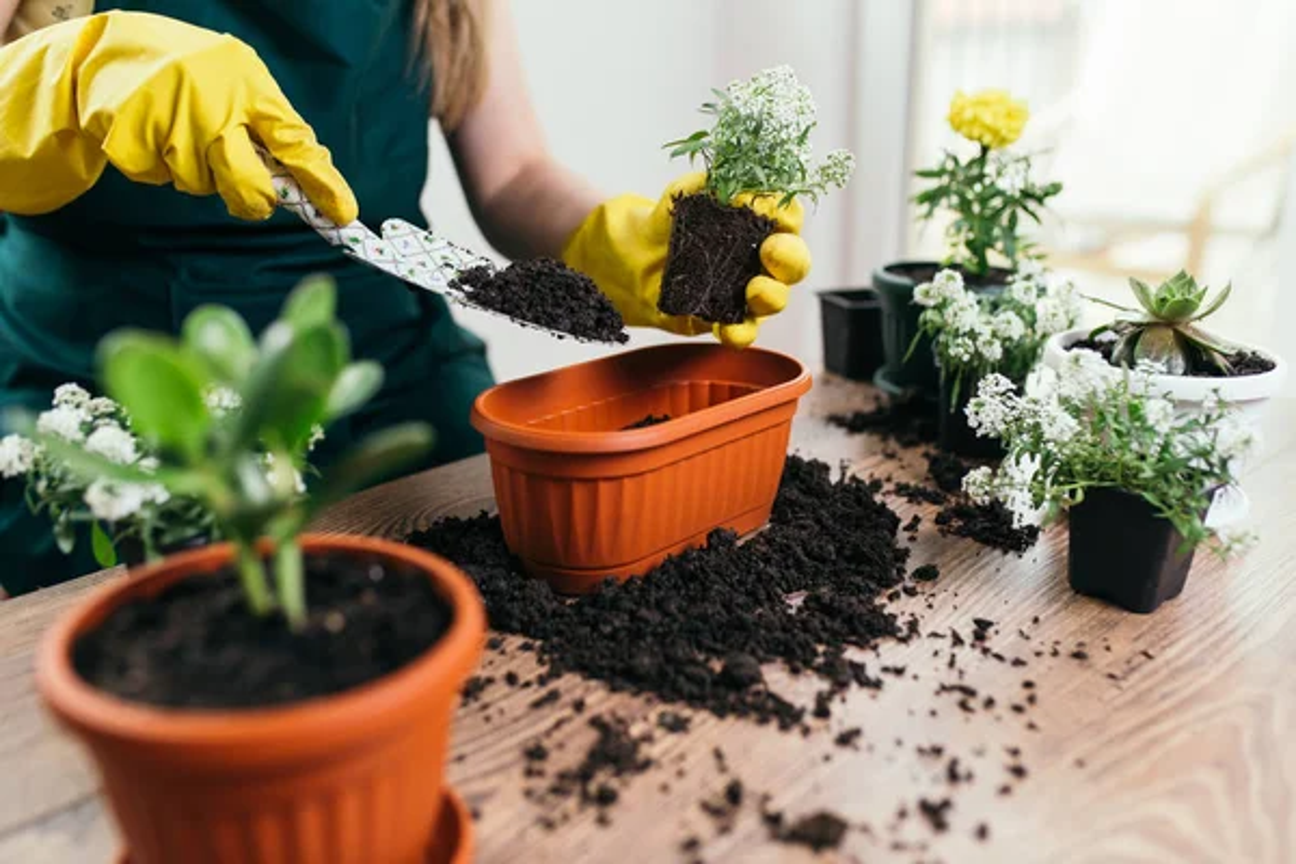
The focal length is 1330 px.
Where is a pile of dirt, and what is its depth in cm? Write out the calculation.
Pixel: (711, 603)
Edge pixels: (491, 621), (901, 582)
Span in pixels = √((901 − 491)² + (621 − 582)²) = 412 px
Physical span ≈ 24.5 cm
Depth = focal length × physical span / span in pixels = 1330 × 24.5 / 412 = 79.1 cm
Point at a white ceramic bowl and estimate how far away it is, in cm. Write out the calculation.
Pixel: (1195, 387)
Edge pixels: (1044, 351), (1277, 394)
Span in pixels = √((1277 − 1044)² + (394 − 351)²) = 237 px
Physical span ≈ 14.8 cm
Depth = focal length × physical span / span in pixels = 1330 × 14.8 / 237 = 83.1 cm
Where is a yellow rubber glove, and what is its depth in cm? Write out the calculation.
Pixel: (644, 251)
Edge pixels: (564, 249), (808, 271)
Span in pixels = √((808 − 564)² + (271 − 249)²) = 245 px
Physical span ≈ 19.4 cm
Depth = focal length × physical span / span in pixels = 1330 × 19.4 / 245 = 105.3 cm
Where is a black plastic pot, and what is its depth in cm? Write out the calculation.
Pixel: (908, 327)
Edge pixels: (897, 394), (925, 262)
Span in pixels = √((925 − 897)² + (394 − 262)²) = 135 px
Physical span ≈ 11.5 cm
Depth = focal length × physical span / span in pixels = 1330 × 11.5 / 135 = 113.3 cm
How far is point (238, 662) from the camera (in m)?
0.533
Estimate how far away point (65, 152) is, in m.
0.874
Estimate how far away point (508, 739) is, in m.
0.683
